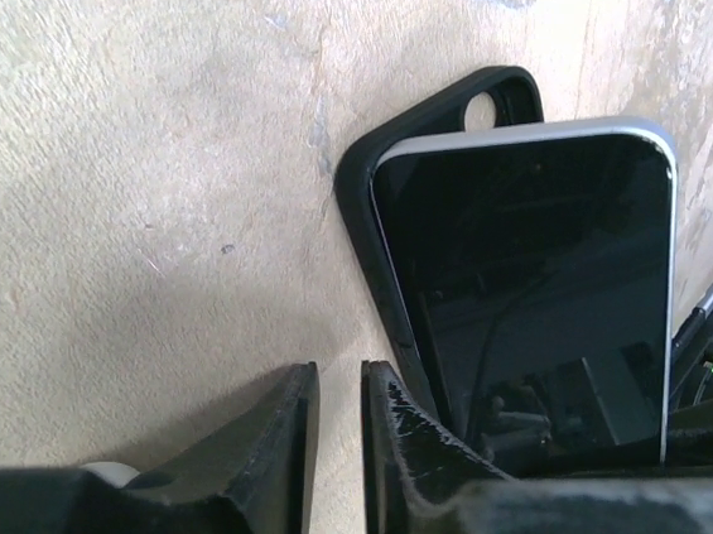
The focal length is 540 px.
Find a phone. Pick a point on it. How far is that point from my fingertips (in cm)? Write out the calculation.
Where the fingertips would meet: at (341, 373), depth ≈ 14.8 cm
Phone: at (524, 210), depth ≈ 13.7 cm
Forward = object depth − fingertip depth = 13.7 − 14.8 = -1.1 cm
Right of the fingertips ≈ 4.7 cm
Down from the fingertips ≈ -4.3 cm
Straight-line distance = √(forward² + right² + down²) = √((-1.1)² + 4.7² + (-4.3)²) = 6.5 cm
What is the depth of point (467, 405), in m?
0.174
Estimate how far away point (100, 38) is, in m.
0.100
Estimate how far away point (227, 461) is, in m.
0.080
